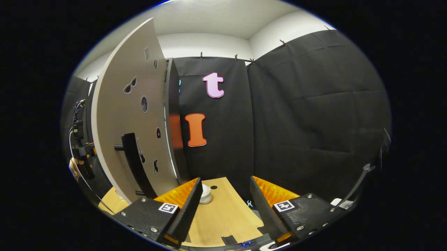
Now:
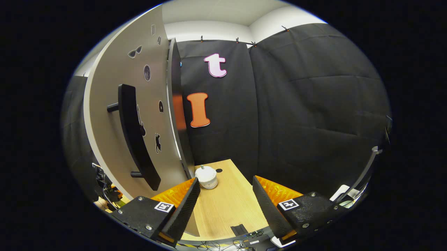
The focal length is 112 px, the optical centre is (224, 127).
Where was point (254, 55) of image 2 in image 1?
[252, 74]
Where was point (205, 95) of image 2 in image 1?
[202, 116]
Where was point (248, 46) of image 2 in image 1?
[246, 63]
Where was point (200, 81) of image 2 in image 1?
[198, 101]
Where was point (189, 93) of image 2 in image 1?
[187, 113]
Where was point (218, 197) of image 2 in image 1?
[211, 212]
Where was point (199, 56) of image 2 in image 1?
[198, 74]
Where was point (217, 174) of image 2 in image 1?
[212, 191]
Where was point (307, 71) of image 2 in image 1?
[302, 91]
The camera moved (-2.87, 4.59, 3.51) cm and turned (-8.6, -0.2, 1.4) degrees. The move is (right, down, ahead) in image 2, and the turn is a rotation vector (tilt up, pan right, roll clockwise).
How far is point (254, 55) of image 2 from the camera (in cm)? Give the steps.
Match in image 1: (252, 74)
Lens distortion: too large to triangulate
Depth by eye ≈ 92.4 cm
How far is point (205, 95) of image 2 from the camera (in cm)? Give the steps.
Match in image 1: (202, 116)
Lens distortion: too large to triangulate
Depth by eye ≈ 87.5 cm
